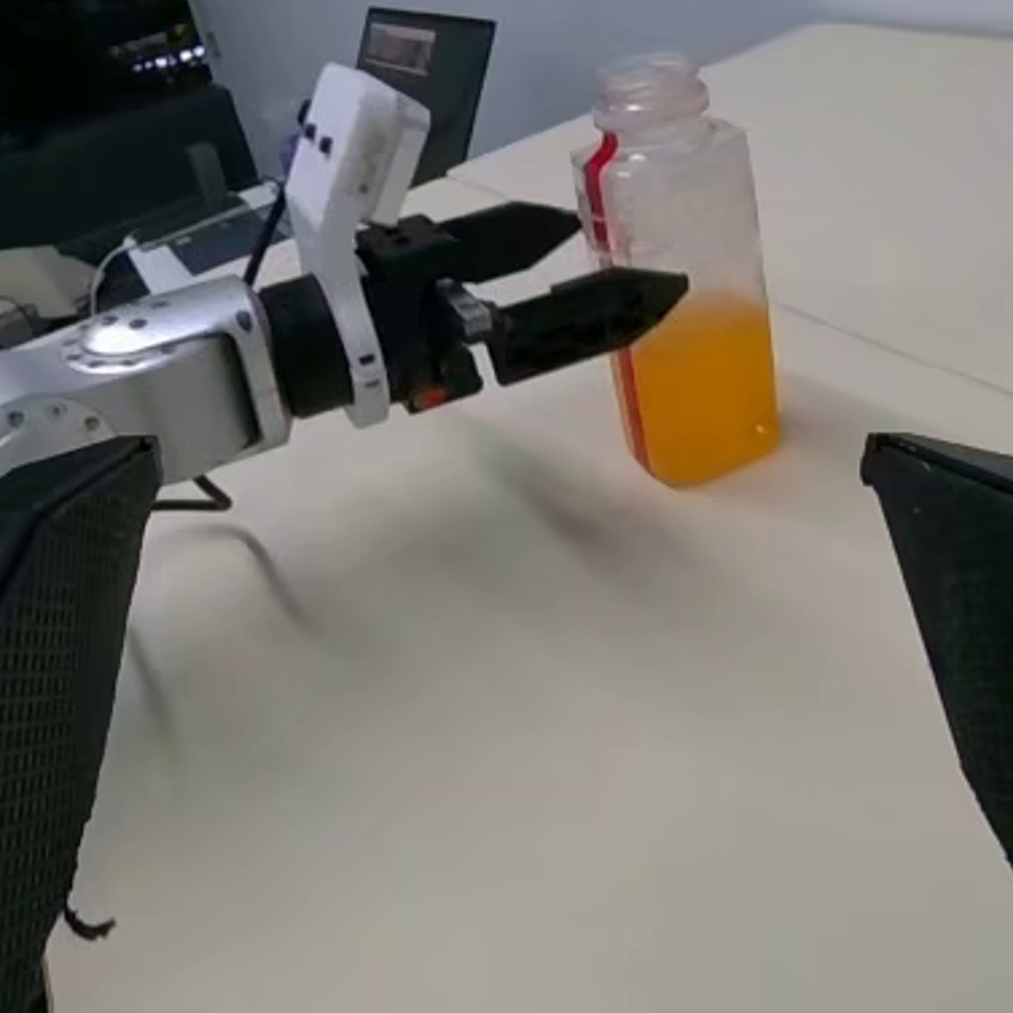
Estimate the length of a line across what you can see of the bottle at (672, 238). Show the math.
Physical size: about 16.0 cm
Endpoints: (647, 58), (707, 479)
Size in pixels = sqrt((707 - 647)^2 + (479 - 58)^2) = 425 px
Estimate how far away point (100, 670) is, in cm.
8.6
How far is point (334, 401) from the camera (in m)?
0.346
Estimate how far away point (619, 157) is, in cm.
35.5
